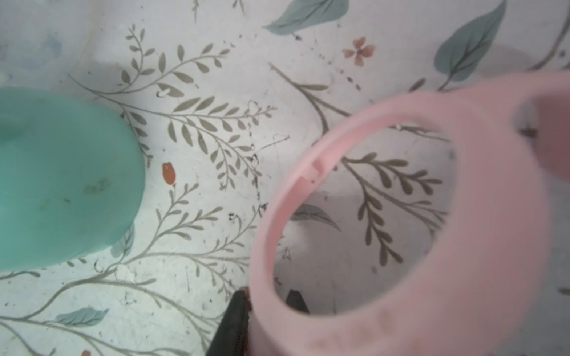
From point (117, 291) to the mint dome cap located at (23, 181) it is 63 millimetres.
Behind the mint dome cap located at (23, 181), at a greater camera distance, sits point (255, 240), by 33 millimetres.
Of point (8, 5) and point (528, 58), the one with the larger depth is point (8, 5).
